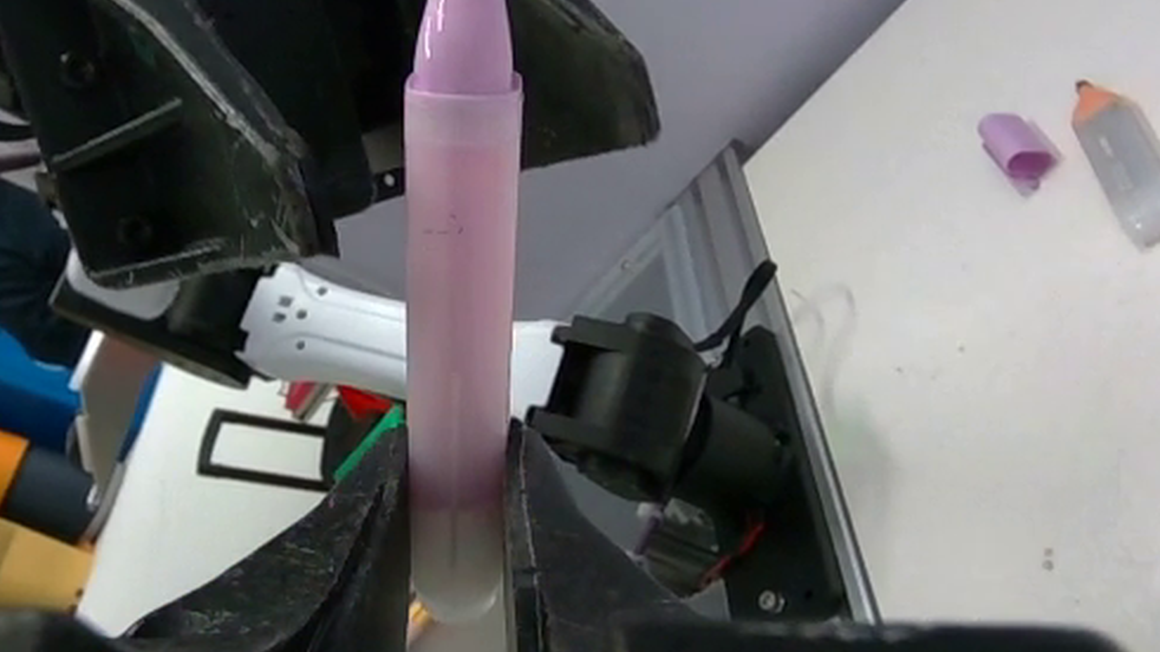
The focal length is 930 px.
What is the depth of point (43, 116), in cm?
16.3
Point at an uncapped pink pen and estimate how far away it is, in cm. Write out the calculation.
Position in the image: (464, 220)
Opposite edges: (407, 238), (516, 238)
Apparent size = 516 − 407 = 109 px
Actual size ≈ 1.4 cm
Distance = focal length × actual size / apparent size = 930 × 1.4 / 109 = 11.9 cm
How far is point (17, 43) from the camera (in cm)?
16.0
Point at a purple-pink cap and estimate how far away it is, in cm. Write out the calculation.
Position in the image: (1014, 150)
Opposite edges: (990, 114), (1043, 178)
Apparent size = √((1043 − 990)² + (178 − 114)²) = 83 px
Actual size ≈ 4.2 cm
Distance = focal length × actual size / apparent size = 930 × 4.2 / 83 = 47.1 cm
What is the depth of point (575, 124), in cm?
14.6
